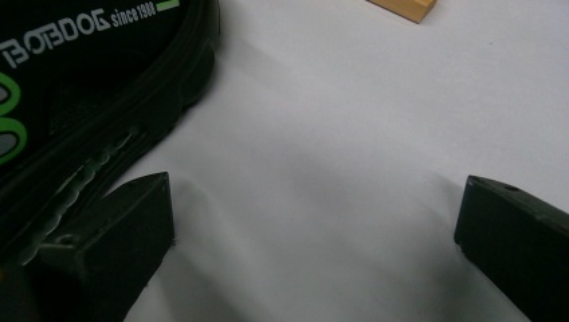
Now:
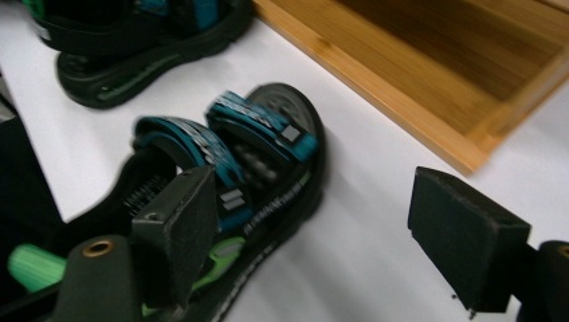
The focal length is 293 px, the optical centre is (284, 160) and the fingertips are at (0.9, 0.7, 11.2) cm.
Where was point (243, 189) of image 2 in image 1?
out of view
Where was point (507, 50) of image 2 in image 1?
out of view
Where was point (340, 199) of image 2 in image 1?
[247, 70]
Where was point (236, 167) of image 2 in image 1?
out of view
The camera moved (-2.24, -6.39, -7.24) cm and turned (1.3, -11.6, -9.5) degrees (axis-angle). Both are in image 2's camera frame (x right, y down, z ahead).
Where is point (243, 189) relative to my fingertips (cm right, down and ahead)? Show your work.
Same point in image 1: out of view, so can't triangulate
Depth by eye: about 14.1 cm
Right of the camera = (x - centre x) * depth / focal length = (243 - 284) * 14.1 / 293 = -2.0 cm
Down from the camera = (y - centre y) * depth / focal length = (189 - 160) * 14.1 / 293 = 1.4 cm
From the fingertips = (right, down, depth) - fingertips = (-2.0, 1.4, 14.1) - (0.9, 0.7, 11.2) = (-2.9, 0.7, 2.9) cm
Between the fingers? no
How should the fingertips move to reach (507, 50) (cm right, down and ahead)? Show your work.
Same point in image 1: out of view, so can't triangulate
Depth by eye: about 25.2 cm
Right of the camera: about 19.5 cm
Down from the camera: about -9.6 cm
From the fingertips = (right, down, depth) - fingertips = (19.5, -9.6, 25.2) - (0.9, 0.7, 11.2) = (18.6, -10.3, 14.0) cm
Between the fingers? no
